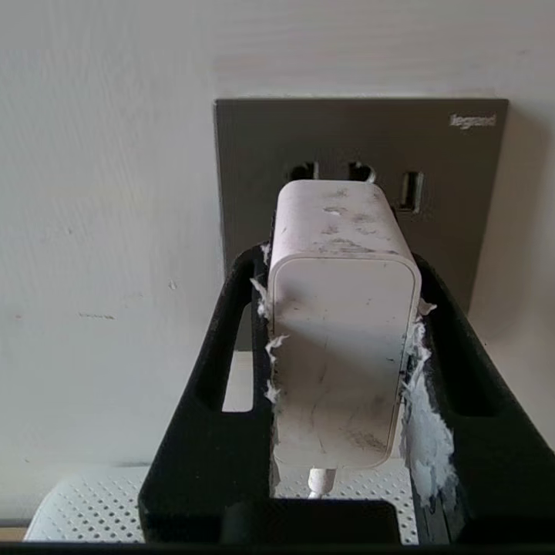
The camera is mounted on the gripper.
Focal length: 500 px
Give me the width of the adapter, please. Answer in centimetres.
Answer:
Roughly 2.8 centimeters.
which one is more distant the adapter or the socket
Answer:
The socket.
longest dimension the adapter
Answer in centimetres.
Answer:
Roughly 7.0 centimeters.
